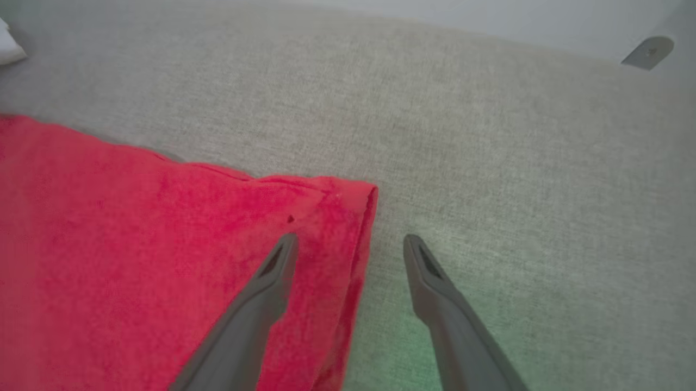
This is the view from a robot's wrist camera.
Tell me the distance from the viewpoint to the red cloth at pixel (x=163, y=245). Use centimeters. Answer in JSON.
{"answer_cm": 11.7}

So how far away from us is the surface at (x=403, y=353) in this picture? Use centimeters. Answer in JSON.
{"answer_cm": 10.7}

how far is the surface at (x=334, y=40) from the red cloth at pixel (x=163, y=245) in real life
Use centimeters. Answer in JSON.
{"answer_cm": 15.8}

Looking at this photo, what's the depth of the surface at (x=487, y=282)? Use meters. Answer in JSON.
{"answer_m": 0.116}

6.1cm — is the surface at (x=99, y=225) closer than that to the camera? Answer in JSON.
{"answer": false}

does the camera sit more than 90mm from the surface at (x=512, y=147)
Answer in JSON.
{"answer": true}

